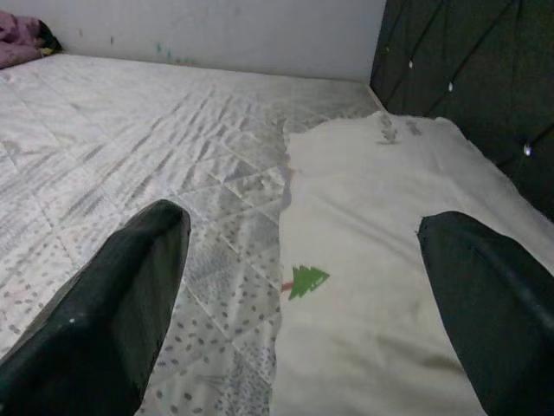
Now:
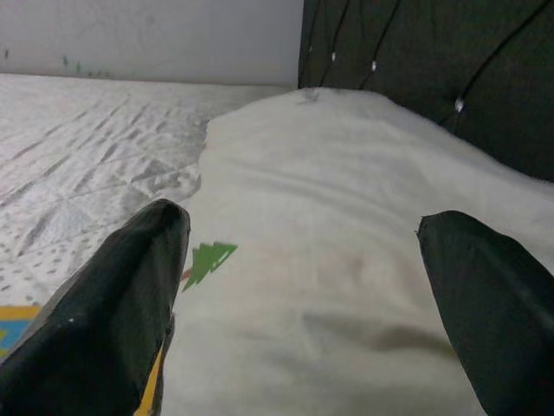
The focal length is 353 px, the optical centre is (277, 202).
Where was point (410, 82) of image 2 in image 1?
[483, 116]
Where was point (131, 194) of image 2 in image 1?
[225, 194]
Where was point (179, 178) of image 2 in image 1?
[262, 181]
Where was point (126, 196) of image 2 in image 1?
[222, 196]
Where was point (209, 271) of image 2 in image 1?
[308, 289]
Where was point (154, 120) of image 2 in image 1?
[237, 116]
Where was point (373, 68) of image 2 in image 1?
[449, 89]
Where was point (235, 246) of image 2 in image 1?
[328, 275]
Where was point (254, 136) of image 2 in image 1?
[340, 173]
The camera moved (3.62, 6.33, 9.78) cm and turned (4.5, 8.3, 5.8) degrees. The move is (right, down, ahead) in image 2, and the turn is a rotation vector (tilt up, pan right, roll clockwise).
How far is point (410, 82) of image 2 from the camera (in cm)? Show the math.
Same point in image 1: (483, 116)
Lens distortion: small
With the camera's turn undone = (483, 116) rotated by (-4.5, -8.3, -5.8) degrees = (409, 133)
Shift in y = 133 - 82 = 51 px
Pixels from centre = 133 - 202 = -69 px
Depth = (focal length × move down - pixels from centre × move ahead) / shift = (353 × 6.33 - (-69) × 9.78) / 51 = (2234.49 - (-674.82)) / 51 = 2909.31 / 51 = 57.0 cm
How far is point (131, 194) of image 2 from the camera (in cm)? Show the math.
Same point in image 1: (225, 194)
Lens distortion: small
With the camera's turn undone = (225, 194) rotated by (-4.5, -8.3, -5.8) degrees = (172, 230)
Shift in x = 172 - 131 = 41 px
Pixels from centre = 172 - 277 = -105 px
Depth = (focal length × move right - pixels from centre × move ahead) / shift = (353 × 3.62 - (-105) × 9.78) / 41 = (1277.86 - (-1026.9)) / 41 = 2304.76 / 41 = 56.2 cm
